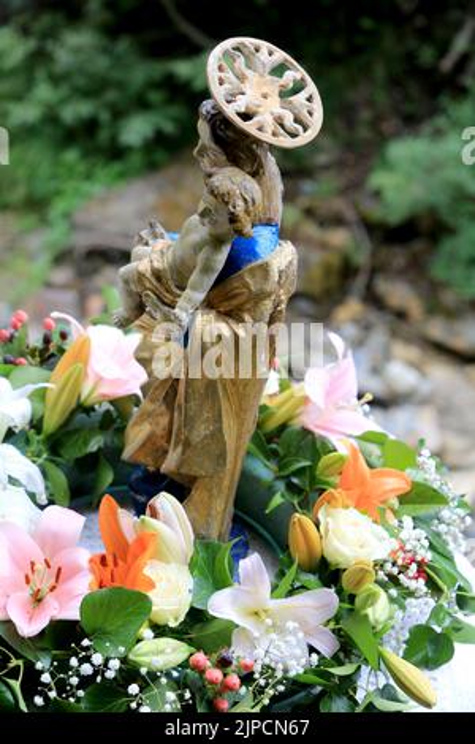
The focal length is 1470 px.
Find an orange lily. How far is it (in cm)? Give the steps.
Pixel: (121, 553)
Edge pixels: (106, 496), (129, 588)
Apparent size = √((129 − 106)² + (588 − 496)²) = 95 px
Real size ≈ 10.2 cm
Distance from the camera = focal length × real size ÷ apparent size = 1470 × 10.2 ÷ 95 = 157.8 cm
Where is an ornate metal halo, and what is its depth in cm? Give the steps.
Pixel: (265, 92)
Edge pixels: (214, 48), (315, 135)
Apparent size = √((315 − 214)² + (135 − 48)²) = 133 px
Real size ≈ 13.8 cm
Distance from the camera = focal length × real size ÷ apparent size = 1470 × 13.8 ÷ 133 = 152.5 cm
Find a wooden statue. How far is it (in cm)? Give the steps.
Pixel: (216, 280)
Edge pixels: (197, 532), (263, 43)
Apparent size = √((263 − 197)² + (532 − 43)²) = 493 px
Real size ≈ 52.8 cm
Distance from the camera = focal length × real size ÷ apparent size = 1470 × 52.8 ÷ 493 = 157.4 cm
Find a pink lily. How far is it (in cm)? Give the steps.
Pixel: (274, 611)
Edge pixels: (212, 595), (338, 641)
Apparent size = √((338 − 212)² + (641 − 595)²) = 134 px
Real size ≈ 14.3 cm
Distance from the camera = focal length × real size ÷ apparent size = 1470 × 14.3 ÷ 134 = 156.9 cm
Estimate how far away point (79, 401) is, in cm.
181.5
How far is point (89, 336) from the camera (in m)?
1.803
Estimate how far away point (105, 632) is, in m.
1.529
